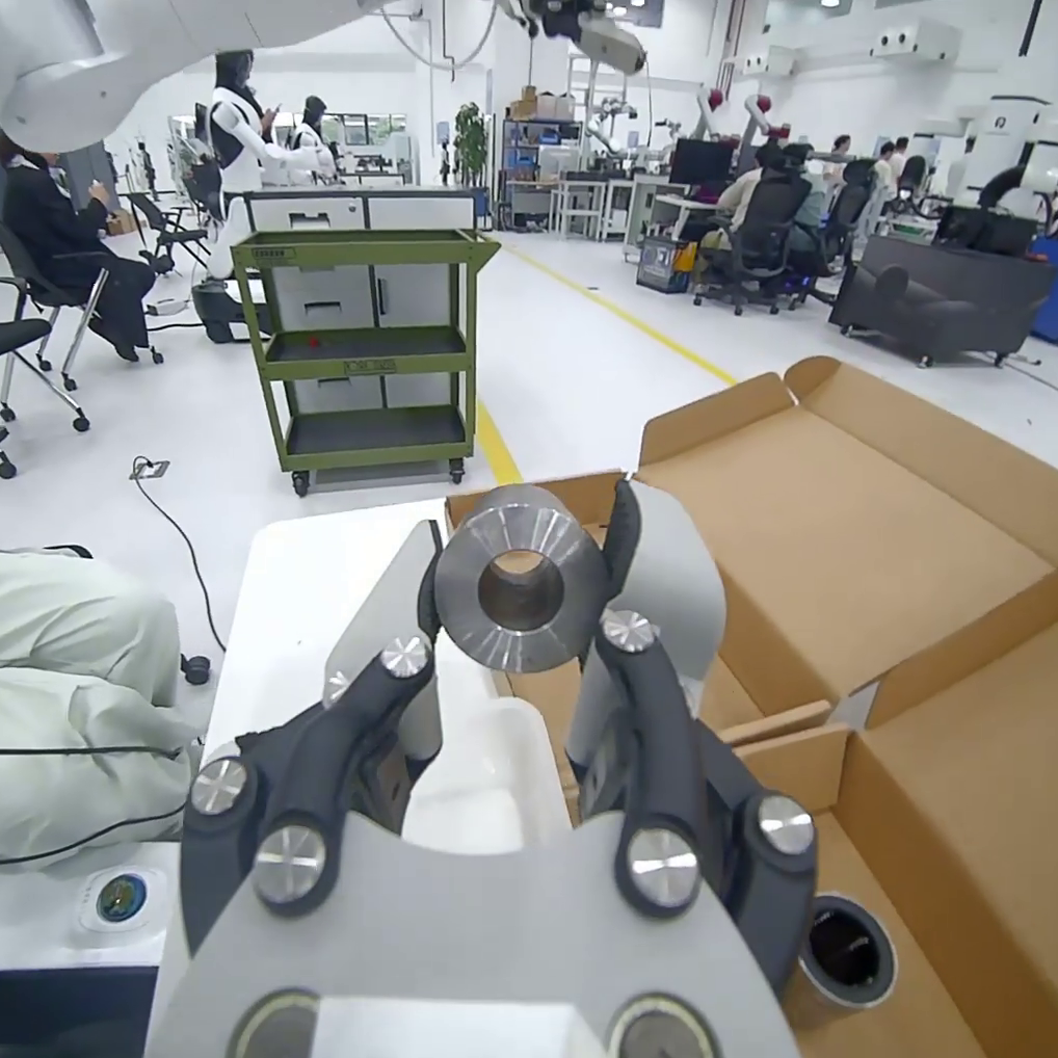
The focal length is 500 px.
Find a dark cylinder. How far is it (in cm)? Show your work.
Position in the image: (845, 954)
Opposite edges: (829, 1020), (865, 909)
Apparent size = √((865 - 829)² + (1020 - 909)²) = 117 px
Actual size ≈ 5.4 cm
Depth = focal length × actual size / apparent size = 500 × 5.4 / 117 = 23.1 cm
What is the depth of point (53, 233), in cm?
206.7
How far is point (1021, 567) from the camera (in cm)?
34.4
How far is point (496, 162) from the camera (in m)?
4.907
